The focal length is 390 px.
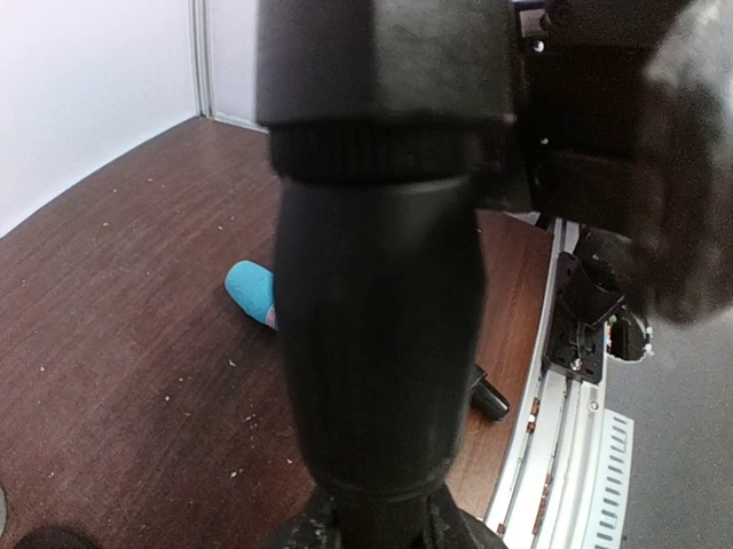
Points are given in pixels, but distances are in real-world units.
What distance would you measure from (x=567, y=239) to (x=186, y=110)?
75.9 cm

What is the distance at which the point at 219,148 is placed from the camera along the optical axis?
1.928 ft

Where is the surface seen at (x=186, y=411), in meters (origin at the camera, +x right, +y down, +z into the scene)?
(-0.158, 0.104, 0.283)

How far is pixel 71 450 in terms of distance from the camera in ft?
0.769

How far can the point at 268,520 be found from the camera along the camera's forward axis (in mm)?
235

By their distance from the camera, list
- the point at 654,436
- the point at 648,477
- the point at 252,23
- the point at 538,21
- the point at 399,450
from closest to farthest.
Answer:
the point at 399,450 → the point at 538,21 → the point at 648,477 → the point at 654,436 → the point at 252,23

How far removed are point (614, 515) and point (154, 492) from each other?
1.243 ft

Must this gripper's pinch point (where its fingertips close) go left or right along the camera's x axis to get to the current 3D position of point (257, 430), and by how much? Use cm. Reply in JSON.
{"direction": "left", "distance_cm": 9.6}

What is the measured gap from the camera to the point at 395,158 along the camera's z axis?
38mm

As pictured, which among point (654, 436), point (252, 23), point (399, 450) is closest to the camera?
point (399, 450)

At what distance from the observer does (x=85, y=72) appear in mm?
435

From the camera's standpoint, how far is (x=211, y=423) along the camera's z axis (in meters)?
0.280

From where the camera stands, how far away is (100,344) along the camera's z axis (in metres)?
0.309

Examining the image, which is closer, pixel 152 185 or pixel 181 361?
pixel 181 361

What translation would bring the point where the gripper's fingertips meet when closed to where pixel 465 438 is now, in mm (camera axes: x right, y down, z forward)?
(74, 75, 207)

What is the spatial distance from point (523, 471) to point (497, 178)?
27.7cm

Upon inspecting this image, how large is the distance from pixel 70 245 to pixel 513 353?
0.551 m

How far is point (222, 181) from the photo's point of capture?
1.696 feet

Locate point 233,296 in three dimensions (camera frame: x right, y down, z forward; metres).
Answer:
(-0.135, 0.010, 0.346)

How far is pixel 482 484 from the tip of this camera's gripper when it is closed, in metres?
0.224

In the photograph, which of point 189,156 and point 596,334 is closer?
point 596,334

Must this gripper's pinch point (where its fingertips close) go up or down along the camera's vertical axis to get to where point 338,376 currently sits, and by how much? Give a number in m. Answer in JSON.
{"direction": "up", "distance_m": 0.041}

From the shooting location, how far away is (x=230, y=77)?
0.666 metres

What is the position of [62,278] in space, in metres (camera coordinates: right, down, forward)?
(-0.375, -0.009, 0.356)

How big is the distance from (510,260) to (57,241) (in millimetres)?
603

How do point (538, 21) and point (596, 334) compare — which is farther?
point (596, 334)

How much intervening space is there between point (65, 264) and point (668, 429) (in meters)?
0.720
